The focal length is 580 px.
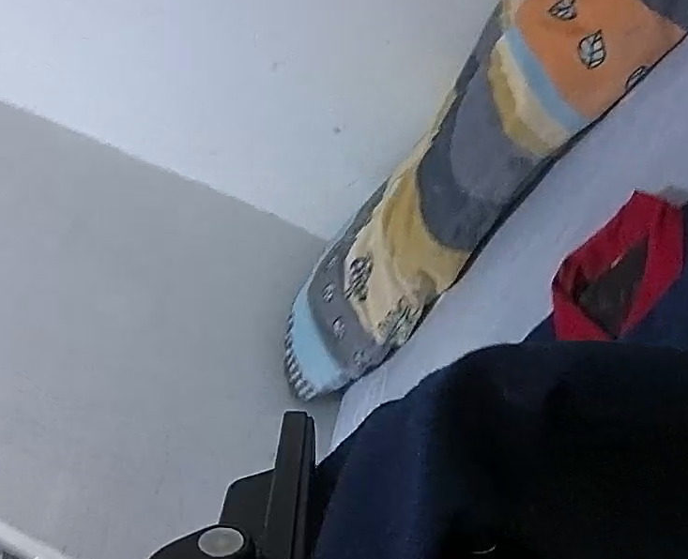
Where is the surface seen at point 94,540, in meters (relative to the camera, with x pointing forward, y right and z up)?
(0.944, -0.468, -0.496)

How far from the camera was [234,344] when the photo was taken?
1.304 m

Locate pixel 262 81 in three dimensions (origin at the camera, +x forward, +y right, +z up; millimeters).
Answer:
(1268, -185, 455)

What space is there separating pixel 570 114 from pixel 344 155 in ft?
2.610

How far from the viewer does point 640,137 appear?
21.70 inches

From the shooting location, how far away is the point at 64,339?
1.128 metres

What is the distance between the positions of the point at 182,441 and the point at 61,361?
1.002 feet

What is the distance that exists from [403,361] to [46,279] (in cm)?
80.4

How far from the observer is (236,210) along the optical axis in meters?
1.523

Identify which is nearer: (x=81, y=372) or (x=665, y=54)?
(x=665, y=54)

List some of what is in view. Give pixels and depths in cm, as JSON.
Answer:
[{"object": "quilt", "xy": [596, 11], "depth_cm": 55.5}]

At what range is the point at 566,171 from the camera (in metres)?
0.696

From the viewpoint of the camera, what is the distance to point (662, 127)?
51.7cm

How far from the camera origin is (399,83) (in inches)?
48.06

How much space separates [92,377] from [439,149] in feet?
2.693

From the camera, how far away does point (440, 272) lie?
2.986 feet

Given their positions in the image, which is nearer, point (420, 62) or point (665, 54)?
point (665, 54)

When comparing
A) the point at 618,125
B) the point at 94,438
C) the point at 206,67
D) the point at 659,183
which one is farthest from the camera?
the point at 206,67
